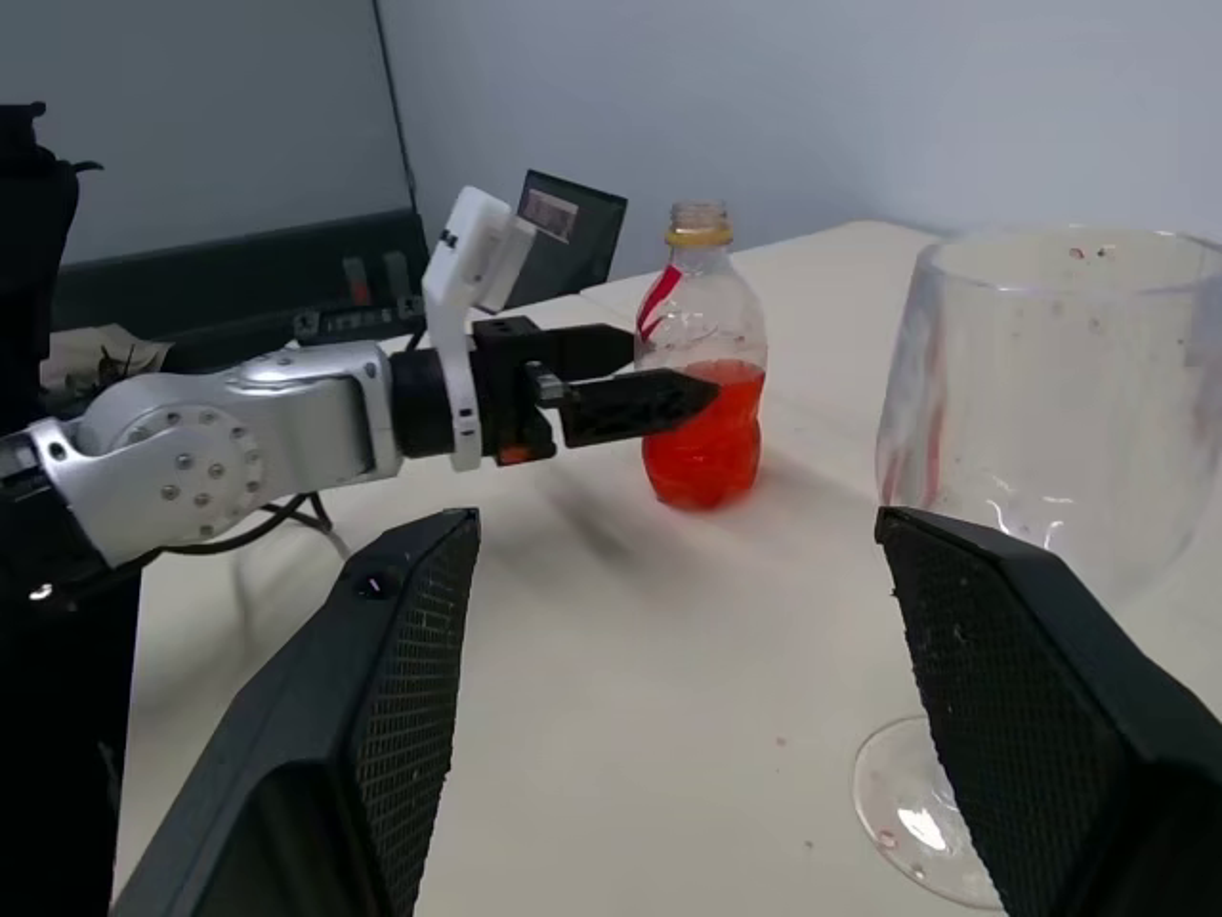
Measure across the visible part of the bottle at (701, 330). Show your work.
Real size ~ 15.0 cm
Edges: (701, 203), (701, 509)
Size in the image = 509 - 203 = 306 px
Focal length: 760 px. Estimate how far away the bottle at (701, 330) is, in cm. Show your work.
Distance = focal length * real size / size in the image = 760 * 15.0 / 306 = 37.3 cm
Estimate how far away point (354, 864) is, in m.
0.062
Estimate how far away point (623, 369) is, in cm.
39.0
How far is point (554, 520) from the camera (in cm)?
40.2
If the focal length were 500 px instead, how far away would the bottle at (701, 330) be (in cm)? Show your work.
Distance = focal length * real size / size in the image = 500 * 15.0 / 306 = 24.5 cm
